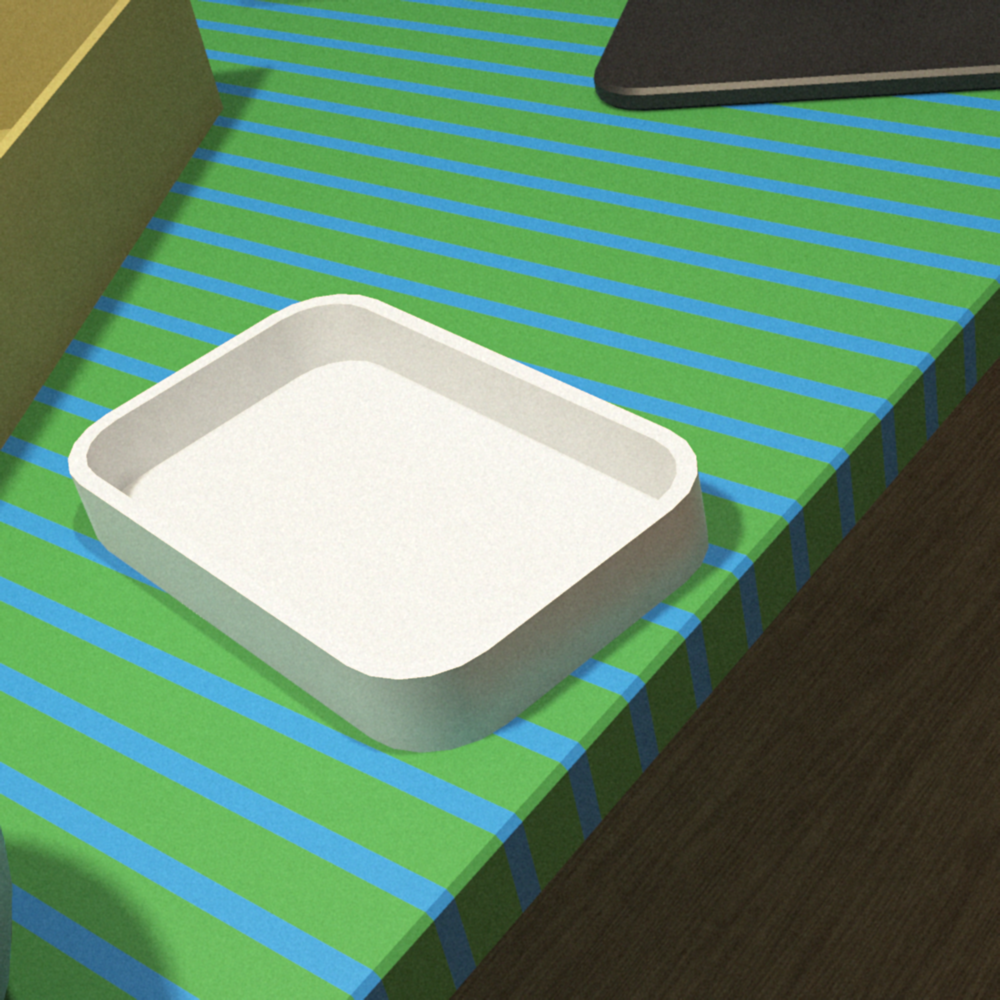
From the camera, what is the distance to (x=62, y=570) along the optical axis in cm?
54.6

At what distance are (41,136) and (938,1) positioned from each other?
1.180 ft

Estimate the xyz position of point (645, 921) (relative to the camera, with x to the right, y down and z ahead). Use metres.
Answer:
(0.098, 0.285, 1.203)

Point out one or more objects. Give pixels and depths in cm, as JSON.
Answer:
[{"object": "tray", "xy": [395, 514], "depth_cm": 53.1}]

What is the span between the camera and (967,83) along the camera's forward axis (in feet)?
2.213

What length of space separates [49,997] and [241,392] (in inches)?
9.13

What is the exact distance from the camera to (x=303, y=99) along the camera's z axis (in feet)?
2.599

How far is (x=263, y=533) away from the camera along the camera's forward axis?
536mm

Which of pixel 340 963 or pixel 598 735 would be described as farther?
pixel 598 735

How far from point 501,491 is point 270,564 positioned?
71 mm

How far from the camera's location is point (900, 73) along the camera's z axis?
68.0cm

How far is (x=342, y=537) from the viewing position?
0.527 meters

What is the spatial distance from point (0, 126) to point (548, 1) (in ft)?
0.853

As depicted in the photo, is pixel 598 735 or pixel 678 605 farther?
pixel 678 605

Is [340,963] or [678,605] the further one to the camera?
[678,605]

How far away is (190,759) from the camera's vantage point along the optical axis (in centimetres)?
46.8

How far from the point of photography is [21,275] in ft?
2.051

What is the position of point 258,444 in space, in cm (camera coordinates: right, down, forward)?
(-7.8, -1.8, 57.4)
